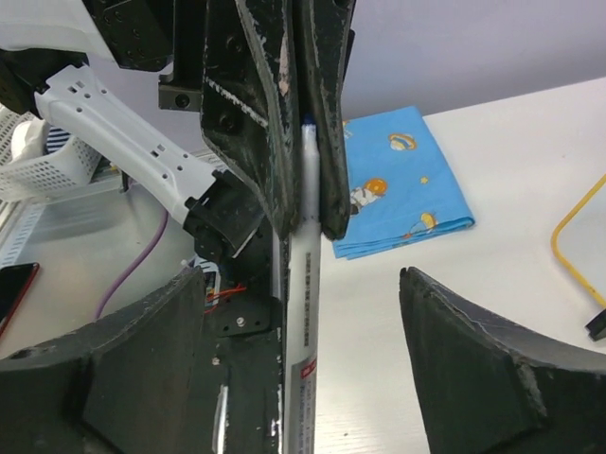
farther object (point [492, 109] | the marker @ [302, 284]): point [492, 109]
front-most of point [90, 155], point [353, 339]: point [353, 339]
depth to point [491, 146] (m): 0.610
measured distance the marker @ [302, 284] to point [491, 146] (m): 0.579
